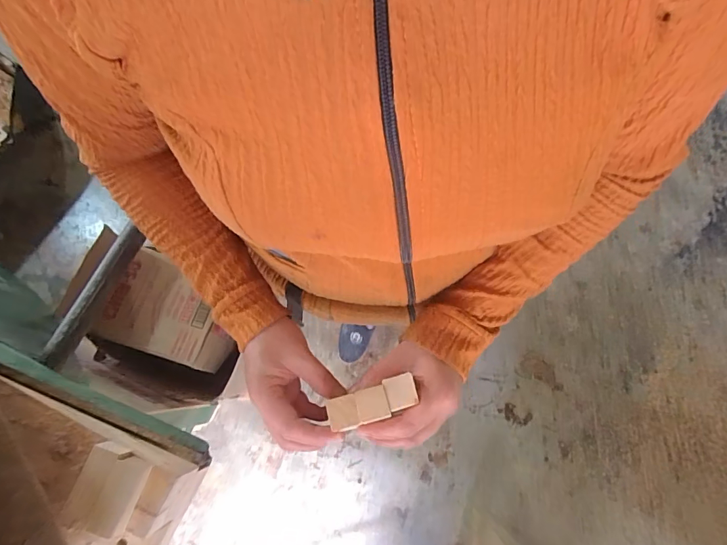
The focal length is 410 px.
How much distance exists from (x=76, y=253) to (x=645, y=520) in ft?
6.623

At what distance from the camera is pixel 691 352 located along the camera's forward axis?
51.62 inches

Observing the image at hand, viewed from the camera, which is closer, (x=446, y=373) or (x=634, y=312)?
(x=446, y=373)

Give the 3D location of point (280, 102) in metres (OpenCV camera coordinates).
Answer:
(-0.041, -0.084, 0.201)

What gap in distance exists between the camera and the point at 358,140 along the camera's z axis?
0.202m

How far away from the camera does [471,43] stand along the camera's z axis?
0.584ft

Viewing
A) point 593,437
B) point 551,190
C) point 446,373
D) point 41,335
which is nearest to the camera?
point 551,190

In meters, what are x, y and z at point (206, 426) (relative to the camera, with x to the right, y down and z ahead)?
(-0.485, 0.474, 1.247)

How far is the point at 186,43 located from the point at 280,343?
0.238 m

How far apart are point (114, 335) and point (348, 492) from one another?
78.5cm

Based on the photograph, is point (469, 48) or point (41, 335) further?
point (41, 335)

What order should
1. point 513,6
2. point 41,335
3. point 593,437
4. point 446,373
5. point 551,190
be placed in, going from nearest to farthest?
1. point 513,6
2. point 551,190
3. point 446,373
4. point 41,335
5. point 593,437

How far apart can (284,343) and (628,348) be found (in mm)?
1333

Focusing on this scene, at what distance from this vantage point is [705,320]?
4.373 ft

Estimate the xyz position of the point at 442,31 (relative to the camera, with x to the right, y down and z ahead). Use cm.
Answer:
(3.3, -10.3, 17.5)

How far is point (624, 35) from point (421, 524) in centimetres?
129.5

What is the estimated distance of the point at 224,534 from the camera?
117.3cm

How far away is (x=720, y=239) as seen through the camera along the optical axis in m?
1.383

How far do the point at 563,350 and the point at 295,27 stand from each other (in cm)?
135.2

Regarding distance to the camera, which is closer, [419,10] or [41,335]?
[419,10]

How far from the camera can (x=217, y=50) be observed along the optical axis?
18.9 centimetres

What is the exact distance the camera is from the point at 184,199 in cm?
37.3

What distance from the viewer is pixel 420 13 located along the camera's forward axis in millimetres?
172
